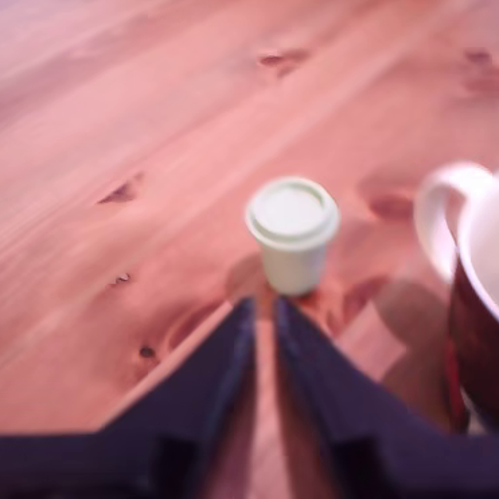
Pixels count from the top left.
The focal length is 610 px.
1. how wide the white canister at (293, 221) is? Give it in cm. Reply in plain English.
Approximately 3.2 centimetres.
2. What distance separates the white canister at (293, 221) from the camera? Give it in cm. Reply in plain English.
23.3 centimetres.
